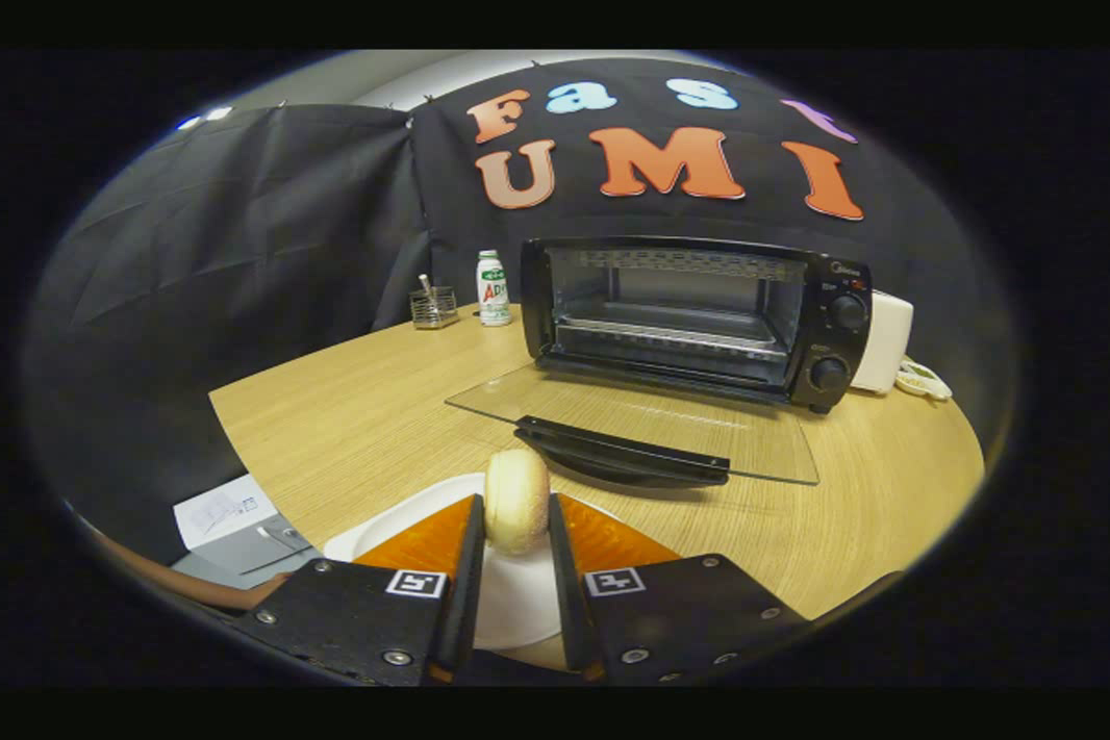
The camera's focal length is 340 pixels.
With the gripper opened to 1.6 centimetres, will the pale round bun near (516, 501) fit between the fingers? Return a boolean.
false
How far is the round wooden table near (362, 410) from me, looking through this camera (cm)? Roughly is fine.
Somewhere near 41 centimetres.
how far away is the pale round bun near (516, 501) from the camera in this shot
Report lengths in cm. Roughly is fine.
Approximately 13 centimetres.
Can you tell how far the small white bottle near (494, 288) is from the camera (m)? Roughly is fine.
Somewhere near 0.73 metres.
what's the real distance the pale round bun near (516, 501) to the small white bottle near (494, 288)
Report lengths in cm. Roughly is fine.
Best guess: 67 centimetres.
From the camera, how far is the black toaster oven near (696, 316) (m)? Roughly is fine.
Maybe 0.39 metres.
